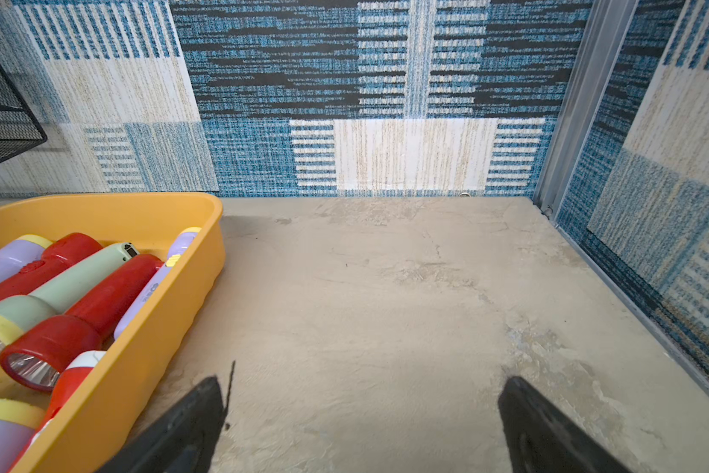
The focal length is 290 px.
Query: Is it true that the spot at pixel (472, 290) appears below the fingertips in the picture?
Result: no
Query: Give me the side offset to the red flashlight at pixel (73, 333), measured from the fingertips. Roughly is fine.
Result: 0.22 meters left
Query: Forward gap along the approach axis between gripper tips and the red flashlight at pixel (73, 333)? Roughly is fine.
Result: 0.10 meters
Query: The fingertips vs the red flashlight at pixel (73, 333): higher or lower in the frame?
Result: lower
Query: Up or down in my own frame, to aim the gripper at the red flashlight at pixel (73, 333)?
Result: down
